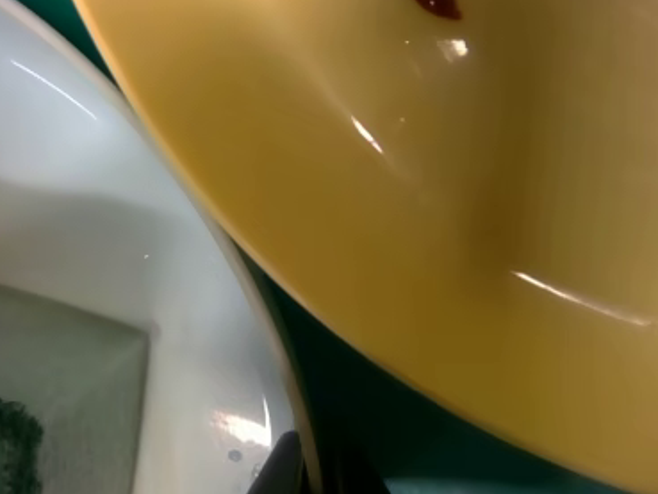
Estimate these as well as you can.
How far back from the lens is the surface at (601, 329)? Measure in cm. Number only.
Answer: 7.5
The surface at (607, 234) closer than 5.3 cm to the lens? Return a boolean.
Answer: false
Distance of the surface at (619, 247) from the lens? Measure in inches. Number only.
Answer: 2.9
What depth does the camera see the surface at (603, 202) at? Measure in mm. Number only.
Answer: 74
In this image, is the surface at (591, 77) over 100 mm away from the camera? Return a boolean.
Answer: false
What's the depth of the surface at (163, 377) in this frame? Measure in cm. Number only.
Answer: 9.8
